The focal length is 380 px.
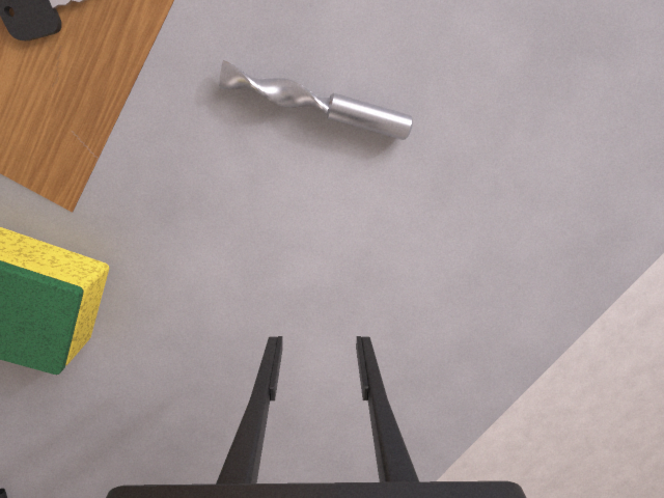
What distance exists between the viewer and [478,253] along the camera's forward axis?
22.7cm

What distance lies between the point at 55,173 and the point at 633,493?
233.3 cm

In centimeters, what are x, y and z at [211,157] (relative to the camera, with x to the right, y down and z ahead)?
(-6.2, -4.7, 19.6)

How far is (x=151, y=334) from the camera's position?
9.26 inches

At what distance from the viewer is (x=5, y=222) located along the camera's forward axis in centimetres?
20.3

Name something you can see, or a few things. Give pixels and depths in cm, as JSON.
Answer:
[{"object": "sponge", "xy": [46, 302], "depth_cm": 18.5}, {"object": "key", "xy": [32, 18], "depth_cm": 16.5}]

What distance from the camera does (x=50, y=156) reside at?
0.190 metres

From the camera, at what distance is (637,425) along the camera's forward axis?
1490 mm

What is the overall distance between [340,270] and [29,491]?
0.947 ft

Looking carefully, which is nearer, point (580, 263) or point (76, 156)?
point (76, 156)

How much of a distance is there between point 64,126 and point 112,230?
0.056m

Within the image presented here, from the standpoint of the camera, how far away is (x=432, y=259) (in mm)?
226

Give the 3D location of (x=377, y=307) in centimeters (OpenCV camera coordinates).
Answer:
(2.8, 3.6, 23.7)

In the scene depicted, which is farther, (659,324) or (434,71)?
(659,324)

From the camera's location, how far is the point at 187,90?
0.183 metres

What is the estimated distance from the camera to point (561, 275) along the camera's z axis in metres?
0.236

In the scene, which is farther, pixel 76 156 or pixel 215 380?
pixel 215 380

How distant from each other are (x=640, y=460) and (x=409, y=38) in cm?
209.9
